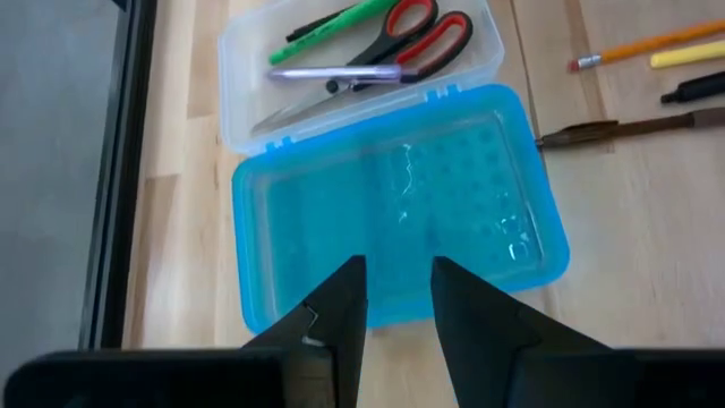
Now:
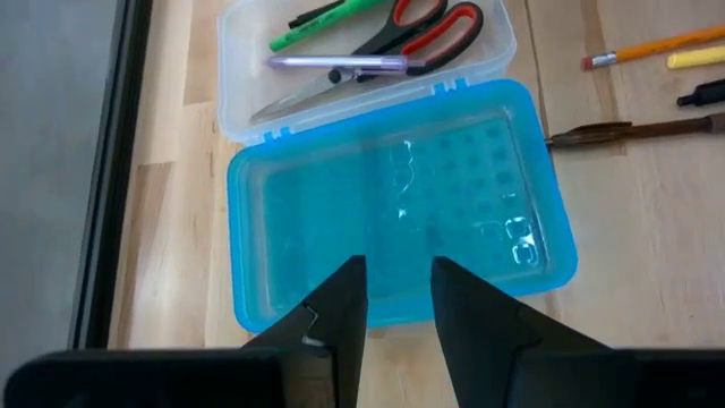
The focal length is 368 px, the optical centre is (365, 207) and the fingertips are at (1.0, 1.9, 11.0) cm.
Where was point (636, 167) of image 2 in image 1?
[624, 164]
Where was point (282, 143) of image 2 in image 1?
[284, 152]
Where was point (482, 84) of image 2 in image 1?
[473, 90]
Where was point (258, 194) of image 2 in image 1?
[262, 203]
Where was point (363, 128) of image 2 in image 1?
[360, 136]
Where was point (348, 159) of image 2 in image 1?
[348, 165]
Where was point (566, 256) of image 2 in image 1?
[559, 252]
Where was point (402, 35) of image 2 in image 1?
[395, 45]
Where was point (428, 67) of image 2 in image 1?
[421, 75]
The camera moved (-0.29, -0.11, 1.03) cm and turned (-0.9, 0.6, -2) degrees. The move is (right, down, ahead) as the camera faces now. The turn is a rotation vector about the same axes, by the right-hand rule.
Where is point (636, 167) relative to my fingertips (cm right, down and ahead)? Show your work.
In image 1: (624, 164)
Lens distortion: small
With the camera's turn undone = (624, 164) rotated by (0.9, -0.6, 2) degrees = (620, 167)
Disparity in x = 620 - 636 = -16 px
Pixels from centre = 620 - 365 = 255 px
Depth = (focal length × move right - pixels from centre × move ahead) / disparity = (368 × (-0.29) - 255 × 1.03) / (-16) = (-106.72 - 262.65) / (-16) = -369.37 / (-16) = 23.1 cm
Right of the camera ≈ 17.2 cm
Down from the camera ≈ -2.5 cm
From the fingertips = (right, down, depth) - fingertips = (17.2, -2.5, 23.1) - (1.0, 1.9, 11.0) = (16.2, -4.4, 12.1) cm
Between the fingers? no
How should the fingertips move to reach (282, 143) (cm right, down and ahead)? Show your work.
In image 1: (284, 152)
Lens distortion: small
With the camera's turn undone = (284, 152) rotated by (0.9, -0.6, 2) degrees = (282, 143)
Disparity in x = 282 - 282 = 0 px, too small to triangulate
Depth by eye ≈ 28.9 cm
Right of the camera = (x - centre x) × depth / focal length = (282 - 365) × 28.9 / 368 = -6.5 cm
Down from the camera = (y - centre y) × depth / focal length = (143 - 207) × 28.9 / 368 = -5.0 cm
From the fingertips = (right, down, depth) - fingertips = (-6.5, -5.0, 28.9) - (1.0, 1.9, 11.0) = (-7.5, -6.9, 17.9) cm
Between the fingers? no
